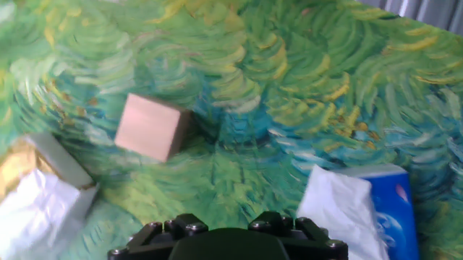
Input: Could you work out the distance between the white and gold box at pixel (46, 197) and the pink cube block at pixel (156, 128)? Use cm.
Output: 14.9
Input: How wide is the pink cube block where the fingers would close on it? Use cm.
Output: 7.4
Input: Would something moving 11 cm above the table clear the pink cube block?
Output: yes
